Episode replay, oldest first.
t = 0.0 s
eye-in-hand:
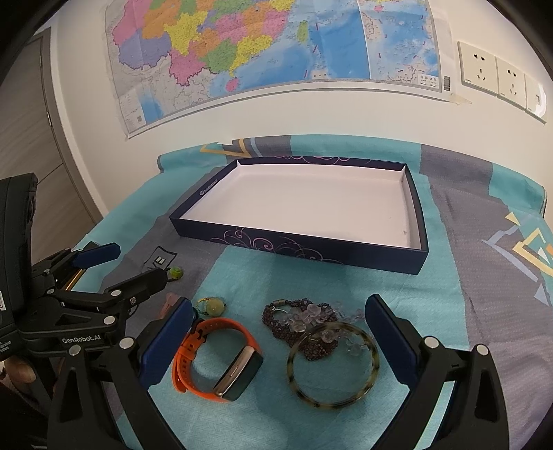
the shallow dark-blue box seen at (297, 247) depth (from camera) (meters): 0.20
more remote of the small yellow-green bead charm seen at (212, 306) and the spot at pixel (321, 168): spot at pixel (321, 168)
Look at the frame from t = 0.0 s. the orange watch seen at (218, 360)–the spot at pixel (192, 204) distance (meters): 0.22
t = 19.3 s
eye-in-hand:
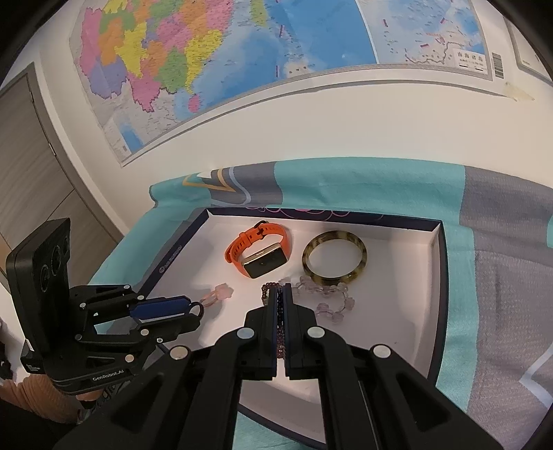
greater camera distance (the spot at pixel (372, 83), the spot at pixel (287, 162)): spot at pixel (287, 162)
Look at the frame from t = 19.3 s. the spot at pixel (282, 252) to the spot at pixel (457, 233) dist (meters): 0.18
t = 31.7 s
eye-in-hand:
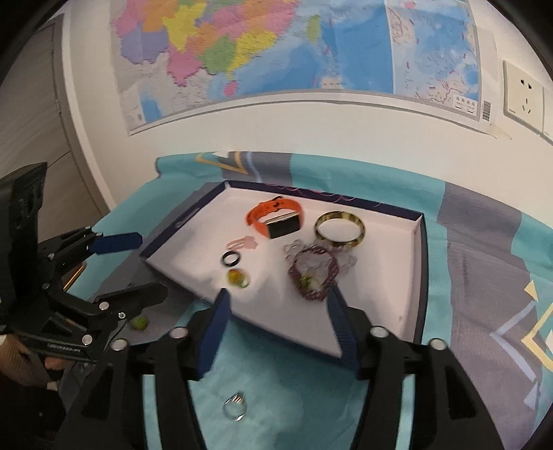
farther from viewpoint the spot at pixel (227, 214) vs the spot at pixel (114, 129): spot at pixel (114, 129)
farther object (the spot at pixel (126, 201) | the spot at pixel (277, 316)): spot at pixel (126, 201)
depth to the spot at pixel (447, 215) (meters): 0.24
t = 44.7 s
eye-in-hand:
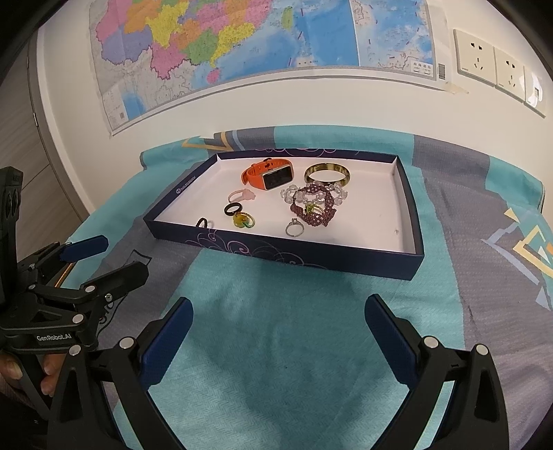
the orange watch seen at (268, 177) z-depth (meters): 0.26
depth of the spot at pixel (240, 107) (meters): 0.36
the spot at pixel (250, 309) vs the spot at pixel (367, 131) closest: spot at pixel (250, 309)
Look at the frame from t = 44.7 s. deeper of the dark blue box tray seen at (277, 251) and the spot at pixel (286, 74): spot at pixel (286, 74)
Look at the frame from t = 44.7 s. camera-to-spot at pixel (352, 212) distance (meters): 0.22
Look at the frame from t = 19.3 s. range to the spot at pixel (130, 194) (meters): 0.70
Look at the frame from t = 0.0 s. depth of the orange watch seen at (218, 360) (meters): 0.14
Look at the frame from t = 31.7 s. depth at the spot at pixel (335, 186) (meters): 0.32
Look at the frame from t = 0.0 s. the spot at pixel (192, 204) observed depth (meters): 0.29
